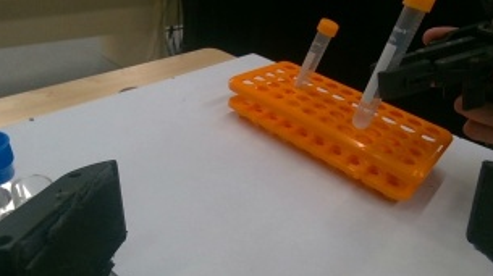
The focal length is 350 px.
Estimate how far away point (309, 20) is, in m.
1.21
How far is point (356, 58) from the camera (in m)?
1.14
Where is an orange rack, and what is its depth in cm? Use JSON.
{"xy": [337, 121], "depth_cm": 37.3}
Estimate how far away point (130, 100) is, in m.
0.44
